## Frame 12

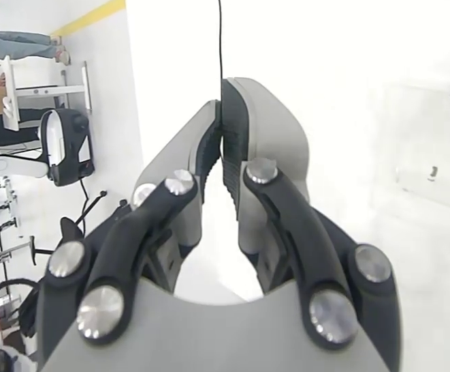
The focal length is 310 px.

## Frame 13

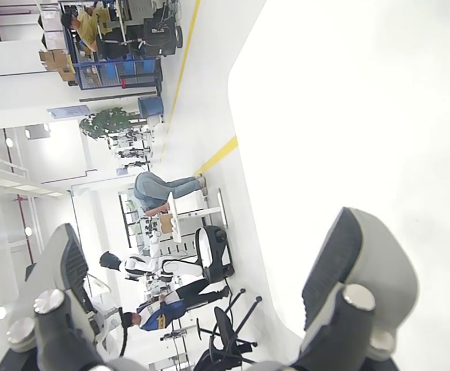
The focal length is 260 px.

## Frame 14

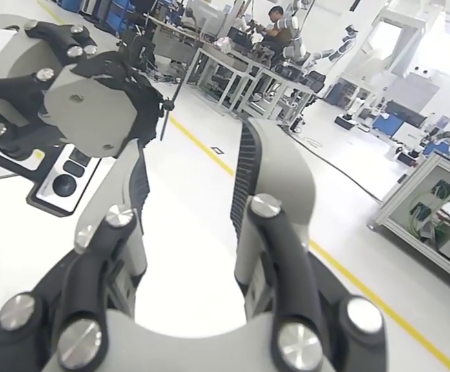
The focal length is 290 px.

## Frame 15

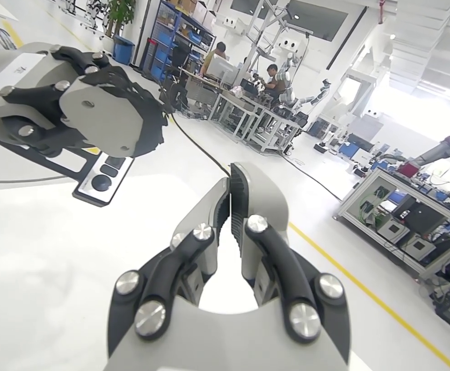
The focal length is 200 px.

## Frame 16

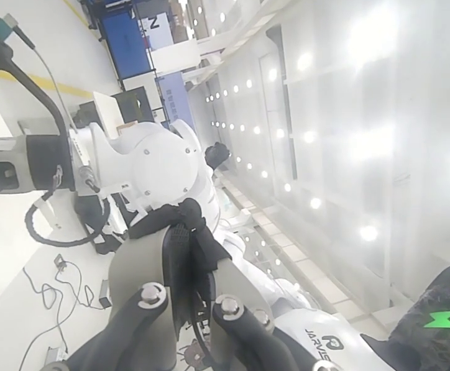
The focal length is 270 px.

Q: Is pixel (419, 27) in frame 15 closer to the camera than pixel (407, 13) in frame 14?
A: yes
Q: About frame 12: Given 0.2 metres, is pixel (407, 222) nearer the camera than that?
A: no
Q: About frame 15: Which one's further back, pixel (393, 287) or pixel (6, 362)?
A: pixel (393, 287)
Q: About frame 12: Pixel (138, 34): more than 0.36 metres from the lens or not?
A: yes
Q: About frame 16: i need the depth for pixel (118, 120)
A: about 2.534 metres
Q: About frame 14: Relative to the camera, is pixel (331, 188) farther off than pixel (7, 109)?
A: yes
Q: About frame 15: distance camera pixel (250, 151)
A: about 3.804 metres
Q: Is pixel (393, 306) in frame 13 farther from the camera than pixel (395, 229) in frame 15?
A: no
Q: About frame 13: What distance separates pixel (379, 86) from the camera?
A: about 0.282 metres
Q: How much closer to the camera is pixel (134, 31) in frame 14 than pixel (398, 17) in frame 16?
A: 0.914 metres
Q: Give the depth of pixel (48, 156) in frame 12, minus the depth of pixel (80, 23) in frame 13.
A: -0.996 metres
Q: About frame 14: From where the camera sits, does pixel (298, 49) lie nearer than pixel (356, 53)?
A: yes
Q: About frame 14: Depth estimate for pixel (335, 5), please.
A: about 5.199 metres
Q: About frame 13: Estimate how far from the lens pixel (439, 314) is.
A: about 0.256 metres
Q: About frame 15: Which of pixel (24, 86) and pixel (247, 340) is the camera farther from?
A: pixel (24, 86)
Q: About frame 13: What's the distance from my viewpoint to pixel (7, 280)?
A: about 4.431 metres
